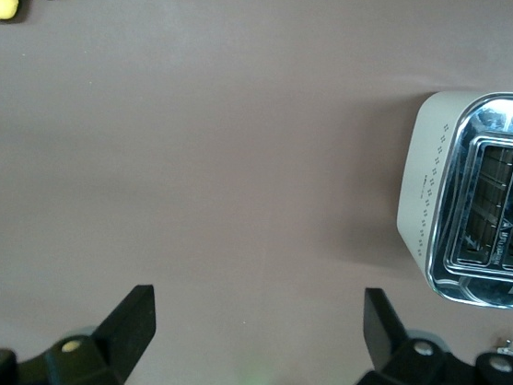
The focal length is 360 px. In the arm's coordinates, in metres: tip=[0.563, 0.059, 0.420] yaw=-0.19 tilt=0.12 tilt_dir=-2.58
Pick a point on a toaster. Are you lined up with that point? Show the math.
Toaster: at (495, 201)
Spot straight below the gripper: (298, 151)
Gap right in the image ≈ 0.231 m
Gap up in the image ≈ -0.033 m
Image right, in the arm's axes = (cos(yaw), sin(yaw)) = (cos(-0.19), sin(-0.19)) = (0.982, -0.189)
Image up, in the arm's axes = (-sin(yaw), cos(yaw)) = (0.189, 0.982)
Move = gap right · image right + gap up · image up = 0.231 · (0.982, -0.189) + (-0.033) · (0.189, 0.982) = (0.221, -0.076) m
Target = tip + move = (0.563, 0.059) + (0.221, -0.076) = (0.784, -0.017) m
Length of the move = √(0.221² + (-0.076)²) = 0.234 m
Lined up (within 0.02 m)? 0.234 ≥ 0.02, so no
